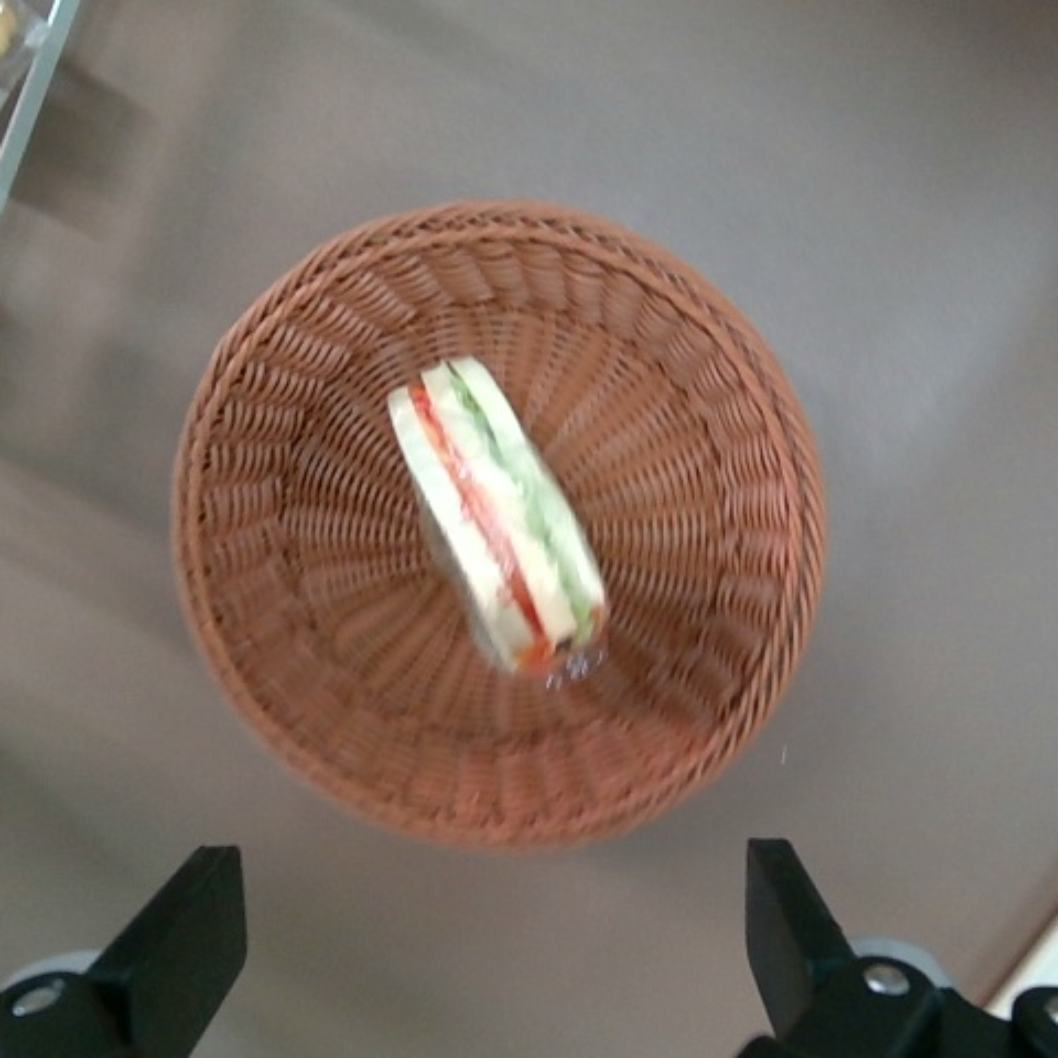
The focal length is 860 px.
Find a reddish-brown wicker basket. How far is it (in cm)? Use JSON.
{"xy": [283, 576], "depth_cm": 43.5}
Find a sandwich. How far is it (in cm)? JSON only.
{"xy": [497, 521], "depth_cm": 33.4}
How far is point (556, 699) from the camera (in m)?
0.438
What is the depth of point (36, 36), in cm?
39.0
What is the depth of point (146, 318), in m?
0.427
